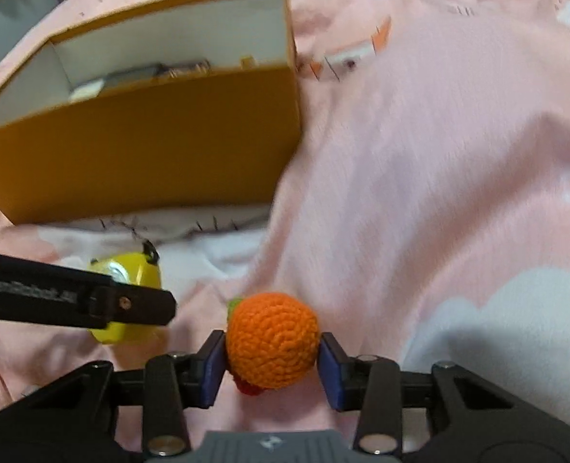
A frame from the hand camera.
Seen from the camera, the spot at 205,6 lies at a depth of 335 mm.
The actual distance between the spot at 18,59 and the spot at 523,235 is close to 891 mm.
Seen from the camera, of the spot at 523,235 and the spot at 304,193 the further one is the spot at 304,193.
Along the camera's viewing axis, the spot at 18,59 is 568 mm out.
Seen from the camera, the spot at 448,119 lies at a depth of 154 mm.
Relative to the camera, the spot at 120,141 sits at a depth of 231 mm.
The estimated depth of the spot at 188,39 from the camera is 368 mm.
